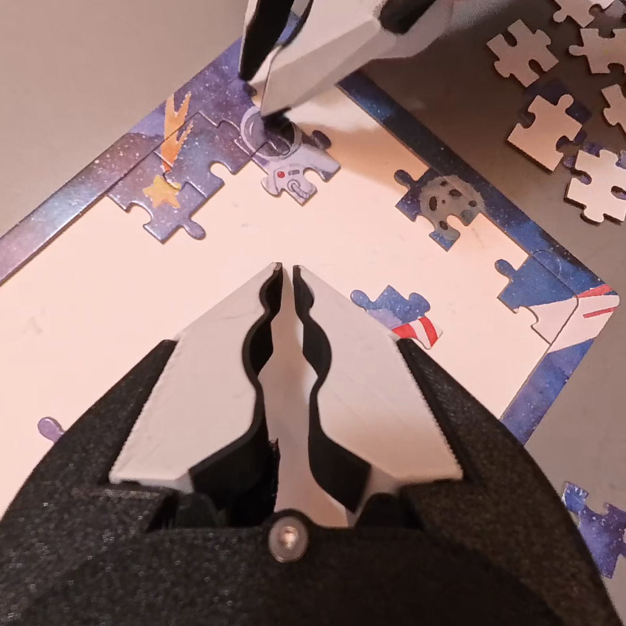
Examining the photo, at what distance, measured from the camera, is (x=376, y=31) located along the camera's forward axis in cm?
10.8

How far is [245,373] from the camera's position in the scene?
0.084 m

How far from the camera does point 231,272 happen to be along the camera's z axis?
0.151 meters

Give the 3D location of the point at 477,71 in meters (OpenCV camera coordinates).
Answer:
(0.083, -0.123, 0.186)

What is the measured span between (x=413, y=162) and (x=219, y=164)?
9.0 cm

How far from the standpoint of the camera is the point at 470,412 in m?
0.078

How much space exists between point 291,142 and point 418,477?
148 millimetres

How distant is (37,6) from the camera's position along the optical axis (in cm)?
15.2

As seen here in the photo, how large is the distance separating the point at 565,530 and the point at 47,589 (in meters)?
0.076

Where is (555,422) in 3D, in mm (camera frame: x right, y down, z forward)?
(104, 47, 165)

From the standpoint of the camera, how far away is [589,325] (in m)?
0.175

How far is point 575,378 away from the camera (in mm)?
170

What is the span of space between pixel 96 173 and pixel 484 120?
18.3 cm

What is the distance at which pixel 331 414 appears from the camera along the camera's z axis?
0.076 m

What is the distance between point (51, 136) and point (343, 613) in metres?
0.188

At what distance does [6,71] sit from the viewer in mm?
145

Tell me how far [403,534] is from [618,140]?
0.234 meters

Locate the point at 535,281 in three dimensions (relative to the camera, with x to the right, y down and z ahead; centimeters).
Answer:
(10.2, -1.5, 17.3)
